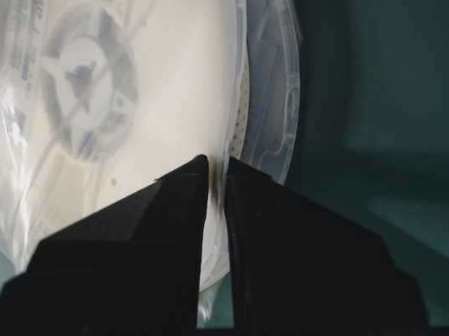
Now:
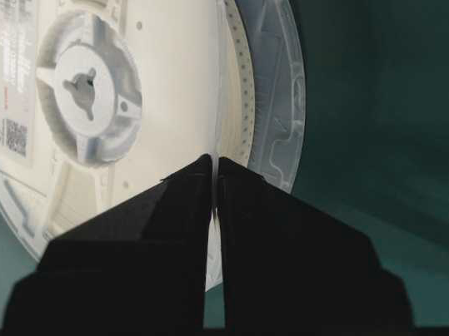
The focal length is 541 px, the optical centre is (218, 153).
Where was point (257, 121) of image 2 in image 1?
moved
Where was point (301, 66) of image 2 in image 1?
moved
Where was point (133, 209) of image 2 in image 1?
on the gripper
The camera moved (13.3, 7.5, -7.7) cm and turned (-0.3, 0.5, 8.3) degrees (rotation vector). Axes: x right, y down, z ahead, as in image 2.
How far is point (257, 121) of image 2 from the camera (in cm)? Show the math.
Match in image 1: it moved, so can't triangulate
Depth: about 17.4 cm
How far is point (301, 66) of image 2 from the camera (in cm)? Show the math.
Match in image 1: it moved, so can't triangulate
Depth: about 16.5 cm
